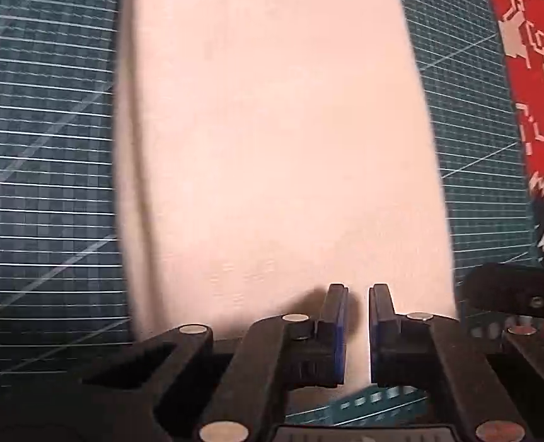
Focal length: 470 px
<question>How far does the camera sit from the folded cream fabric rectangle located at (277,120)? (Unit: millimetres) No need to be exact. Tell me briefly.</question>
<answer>The depth is 172 mm.</answer>
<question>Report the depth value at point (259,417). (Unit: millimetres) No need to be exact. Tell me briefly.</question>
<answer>67 mm or so.</answer>
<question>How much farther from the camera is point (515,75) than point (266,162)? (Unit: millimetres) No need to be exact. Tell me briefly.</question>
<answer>Approximately 165 mm.</answer>
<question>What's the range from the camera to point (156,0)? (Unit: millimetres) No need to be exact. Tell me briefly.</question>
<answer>Maybe 154 mm.</answer>
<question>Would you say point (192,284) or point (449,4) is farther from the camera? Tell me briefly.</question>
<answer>The more distant is point (449,4).</answer>
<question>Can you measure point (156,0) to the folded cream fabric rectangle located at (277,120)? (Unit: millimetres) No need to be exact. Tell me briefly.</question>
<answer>~64 mm</answer>
